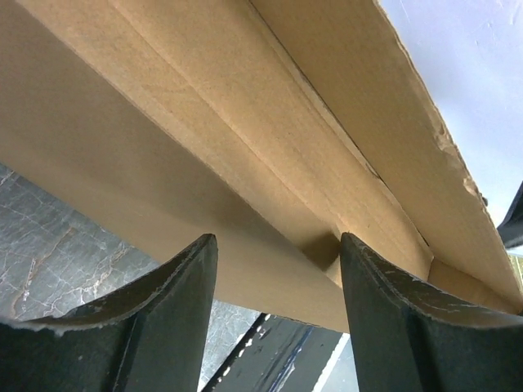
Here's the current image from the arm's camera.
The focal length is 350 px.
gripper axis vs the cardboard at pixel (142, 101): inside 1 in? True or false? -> false
